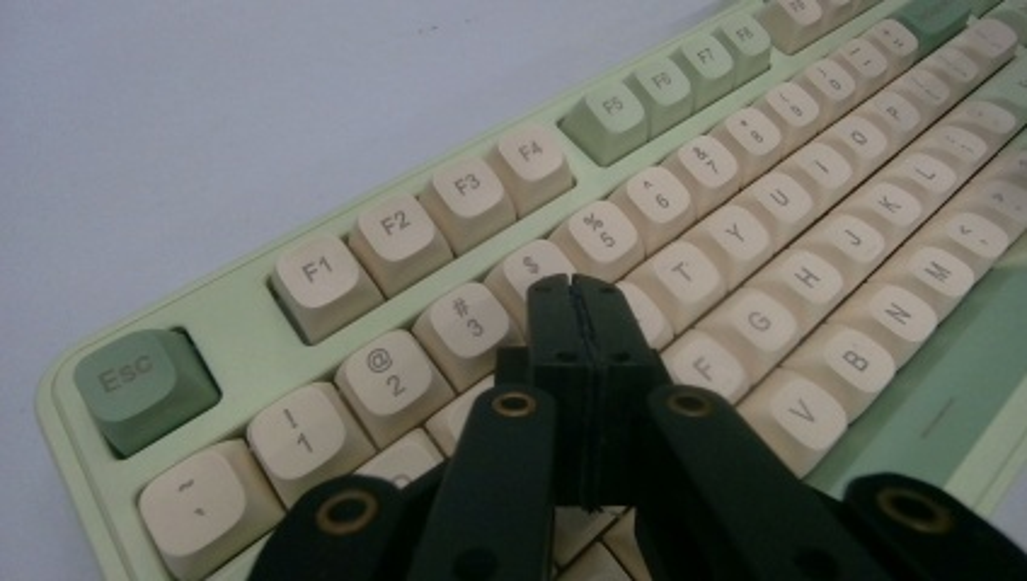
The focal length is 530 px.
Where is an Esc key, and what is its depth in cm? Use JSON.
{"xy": [144, 386], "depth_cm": 9.4}
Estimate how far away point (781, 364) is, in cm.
11.7
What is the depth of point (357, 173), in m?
0.172
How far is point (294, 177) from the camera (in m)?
0.170
